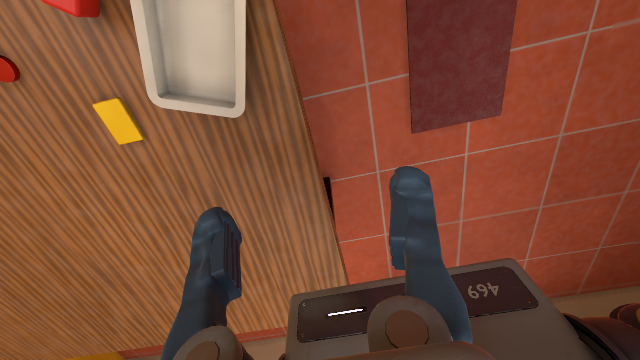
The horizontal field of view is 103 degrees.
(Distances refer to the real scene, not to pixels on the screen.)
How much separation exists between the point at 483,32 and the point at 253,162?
47.06 inches

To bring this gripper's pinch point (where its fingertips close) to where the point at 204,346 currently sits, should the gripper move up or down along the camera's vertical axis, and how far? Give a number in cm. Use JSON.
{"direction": "down", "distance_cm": 3.0}

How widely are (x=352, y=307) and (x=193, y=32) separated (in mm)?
486

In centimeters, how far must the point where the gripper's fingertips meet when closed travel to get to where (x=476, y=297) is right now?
27.3

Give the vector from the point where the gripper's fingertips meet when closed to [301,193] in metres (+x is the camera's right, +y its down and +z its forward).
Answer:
(-0.039, 0.020, 0.481)

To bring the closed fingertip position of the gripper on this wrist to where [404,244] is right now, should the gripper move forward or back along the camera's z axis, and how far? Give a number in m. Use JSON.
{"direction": "back", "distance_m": 0.041}

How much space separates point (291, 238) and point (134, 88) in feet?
1.53

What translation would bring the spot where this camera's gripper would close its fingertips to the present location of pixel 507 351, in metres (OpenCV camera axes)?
(0.181, 0.150, 0.120)

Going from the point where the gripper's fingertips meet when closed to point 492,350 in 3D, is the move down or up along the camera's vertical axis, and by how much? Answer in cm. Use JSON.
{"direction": "down", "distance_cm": 15.1}

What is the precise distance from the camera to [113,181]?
0.58 metres

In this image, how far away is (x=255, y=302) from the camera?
814 millimetres

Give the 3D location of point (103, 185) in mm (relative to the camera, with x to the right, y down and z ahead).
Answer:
(-490, 12, 582)

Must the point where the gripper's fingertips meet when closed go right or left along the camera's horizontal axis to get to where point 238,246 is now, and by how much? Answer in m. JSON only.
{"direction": "left", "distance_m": 0.033}

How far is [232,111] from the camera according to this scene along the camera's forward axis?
1.497ft

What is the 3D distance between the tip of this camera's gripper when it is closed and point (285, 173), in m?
0.46

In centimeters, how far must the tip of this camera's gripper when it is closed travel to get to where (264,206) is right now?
51.8

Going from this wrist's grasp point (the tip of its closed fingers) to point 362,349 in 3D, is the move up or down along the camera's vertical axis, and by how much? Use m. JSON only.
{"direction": "down", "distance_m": 0.168}

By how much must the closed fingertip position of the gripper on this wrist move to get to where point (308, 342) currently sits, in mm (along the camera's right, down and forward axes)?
(-9, 173, 170)

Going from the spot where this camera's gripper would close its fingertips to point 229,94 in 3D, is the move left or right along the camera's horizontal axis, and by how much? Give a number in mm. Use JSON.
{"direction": "left", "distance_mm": 165}

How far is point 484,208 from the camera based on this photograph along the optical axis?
65.04 inches
